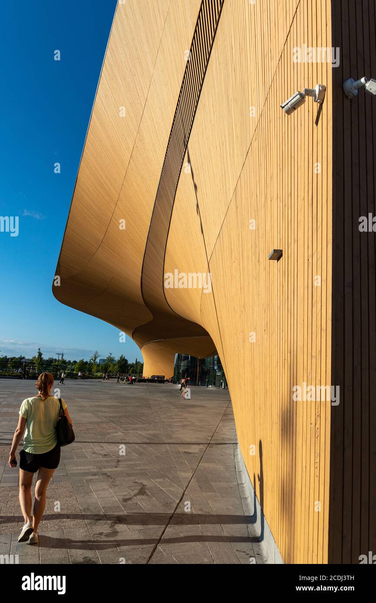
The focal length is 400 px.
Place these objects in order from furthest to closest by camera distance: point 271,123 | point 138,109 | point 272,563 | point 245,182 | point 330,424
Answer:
point 138,109 → point 245,182 → point 271,123 → point 272,563 → point 330,424

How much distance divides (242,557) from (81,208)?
1545 cm

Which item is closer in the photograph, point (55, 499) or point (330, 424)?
point (330, 424)

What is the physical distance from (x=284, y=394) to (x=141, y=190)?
10264mm

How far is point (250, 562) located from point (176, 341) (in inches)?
1328

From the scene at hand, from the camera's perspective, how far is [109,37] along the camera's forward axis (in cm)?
927

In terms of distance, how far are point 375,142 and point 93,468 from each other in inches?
213

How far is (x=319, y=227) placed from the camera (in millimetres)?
2672

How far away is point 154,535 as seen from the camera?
3.74 meters

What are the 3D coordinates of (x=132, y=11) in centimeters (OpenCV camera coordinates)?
(-114, -595, 823)

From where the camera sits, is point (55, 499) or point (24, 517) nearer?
point (24, 517)

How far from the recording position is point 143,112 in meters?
9.70

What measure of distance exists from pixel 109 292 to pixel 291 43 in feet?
78.7

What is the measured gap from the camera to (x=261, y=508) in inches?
160

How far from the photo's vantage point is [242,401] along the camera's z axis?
5.70 meters

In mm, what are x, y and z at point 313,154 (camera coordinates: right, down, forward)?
(878, -1030, 2809)

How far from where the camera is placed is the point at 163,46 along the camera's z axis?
7688 millimetres

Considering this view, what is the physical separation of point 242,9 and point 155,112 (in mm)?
4745

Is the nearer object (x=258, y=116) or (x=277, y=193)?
(x=277, y=193)

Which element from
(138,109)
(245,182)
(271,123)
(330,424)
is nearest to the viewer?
(330,424)

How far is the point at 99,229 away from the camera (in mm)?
17219

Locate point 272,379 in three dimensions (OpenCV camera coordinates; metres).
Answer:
(0.78, 0.72, 3.71)

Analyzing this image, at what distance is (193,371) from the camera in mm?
41938
